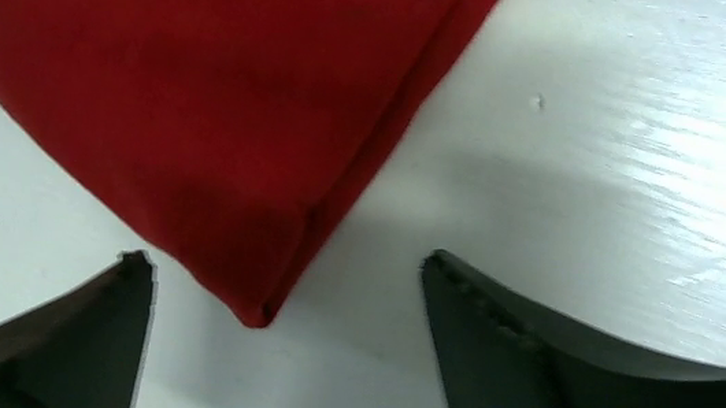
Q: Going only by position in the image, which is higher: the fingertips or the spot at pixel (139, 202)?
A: the spot at pixel (139, 202)
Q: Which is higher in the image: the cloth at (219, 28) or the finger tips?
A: the cloth at (219, 28)
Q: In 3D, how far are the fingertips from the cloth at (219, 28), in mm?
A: 79 millimetres
